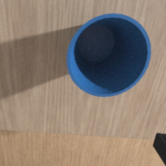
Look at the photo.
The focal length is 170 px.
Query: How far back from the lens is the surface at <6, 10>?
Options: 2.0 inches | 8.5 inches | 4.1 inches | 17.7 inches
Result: 8.5 inches
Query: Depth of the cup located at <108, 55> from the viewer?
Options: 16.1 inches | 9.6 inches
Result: 9.6 inches
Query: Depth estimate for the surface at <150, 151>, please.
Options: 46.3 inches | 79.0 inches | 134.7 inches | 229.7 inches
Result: 46.3 inches
